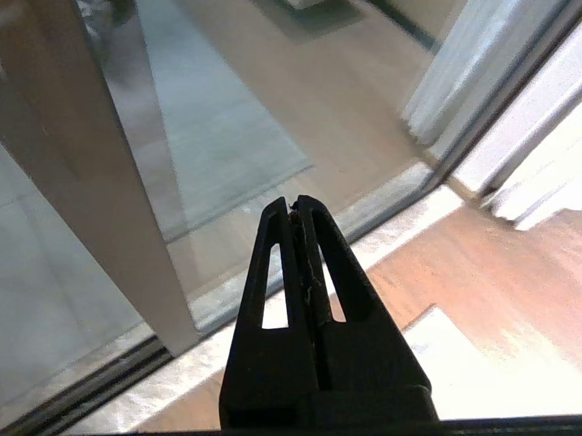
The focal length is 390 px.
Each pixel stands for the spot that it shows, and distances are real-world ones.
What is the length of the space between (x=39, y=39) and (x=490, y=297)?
3.994ft

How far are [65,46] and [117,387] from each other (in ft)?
3.32

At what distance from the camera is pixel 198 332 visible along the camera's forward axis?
3.658ft

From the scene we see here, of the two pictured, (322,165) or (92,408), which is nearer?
(92,408)

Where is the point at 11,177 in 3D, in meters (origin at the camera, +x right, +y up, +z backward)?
(-0.946, 0.137, -1.252)

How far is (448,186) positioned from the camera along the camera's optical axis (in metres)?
1.36

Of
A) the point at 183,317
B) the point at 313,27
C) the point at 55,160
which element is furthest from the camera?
the point at 313,27

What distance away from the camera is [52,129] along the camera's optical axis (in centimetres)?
30.7

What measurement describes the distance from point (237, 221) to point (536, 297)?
92.4 cm

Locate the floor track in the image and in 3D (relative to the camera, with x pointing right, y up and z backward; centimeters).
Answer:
[77, 388], at (-58.6, -46.8, -102.1)

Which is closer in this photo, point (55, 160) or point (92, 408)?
point (55, 160)

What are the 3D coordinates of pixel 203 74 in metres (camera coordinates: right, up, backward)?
(-0.361, 0.586, -1.574)

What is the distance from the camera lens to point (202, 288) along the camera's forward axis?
119.6 centimetres

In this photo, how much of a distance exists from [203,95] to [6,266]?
3.003 ft

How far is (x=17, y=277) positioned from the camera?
3.752 ft

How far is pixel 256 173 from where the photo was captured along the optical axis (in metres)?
1.43

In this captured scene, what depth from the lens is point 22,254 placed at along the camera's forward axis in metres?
1.18

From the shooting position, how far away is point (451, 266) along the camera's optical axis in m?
1.22
